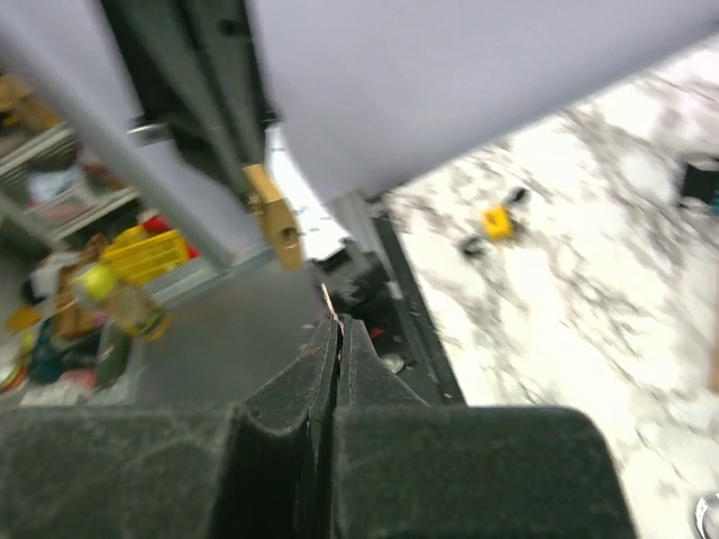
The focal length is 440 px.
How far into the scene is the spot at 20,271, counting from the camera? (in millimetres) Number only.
2414
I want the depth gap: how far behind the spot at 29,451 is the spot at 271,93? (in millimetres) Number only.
647
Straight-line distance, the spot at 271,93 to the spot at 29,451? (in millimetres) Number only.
718
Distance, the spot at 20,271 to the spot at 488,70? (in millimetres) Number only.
2714
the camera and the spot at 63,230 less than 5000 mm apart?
Yep.
